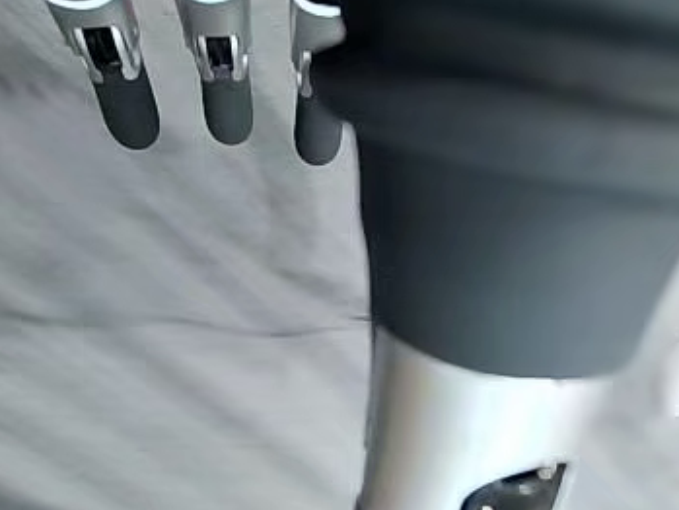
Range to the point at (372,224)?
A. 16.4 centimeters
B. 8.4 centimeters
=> B. 8.4 centimeters
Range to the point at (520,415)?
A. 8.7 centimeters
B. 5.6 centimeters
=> A. 8.7 centimeters
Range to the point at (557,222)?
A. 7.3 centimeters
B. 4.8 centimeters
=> A. 7.3 centimeters
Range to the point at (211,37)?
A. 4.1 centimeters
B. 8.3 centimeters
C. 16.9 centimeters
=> C. 16.9 centimeters
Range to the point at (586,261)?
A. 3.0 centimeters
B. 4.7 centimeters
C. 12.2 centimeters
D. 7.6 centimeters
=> D. 7.6 centimeters
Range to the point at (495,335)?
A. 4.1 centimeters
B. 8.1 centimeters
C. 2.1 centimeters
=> B. 8.1 centimeters
